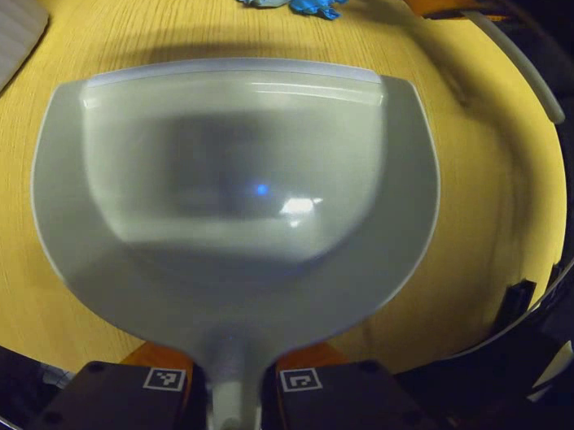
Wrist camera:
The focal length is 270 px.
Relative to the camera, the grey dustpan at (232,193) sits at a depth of 13.0 centimeters.
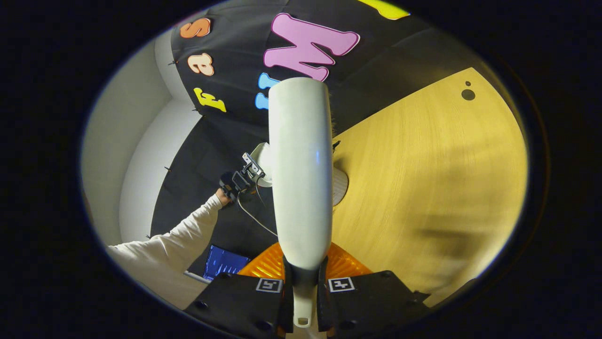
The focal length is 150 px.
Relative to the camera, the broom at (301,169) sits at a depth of 7.8 centimeters.
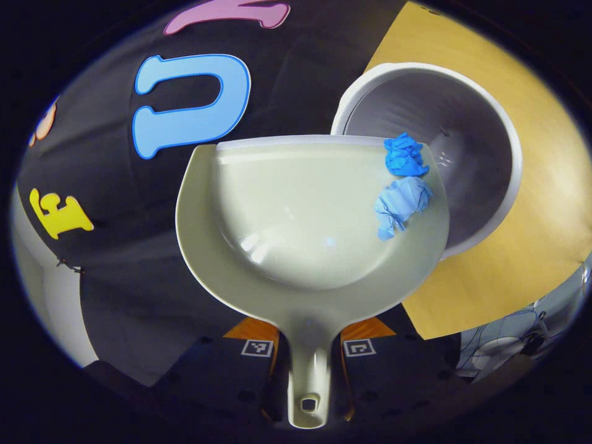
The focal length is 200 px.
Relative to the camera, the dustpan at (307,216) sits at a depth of 14.8 centimeters.
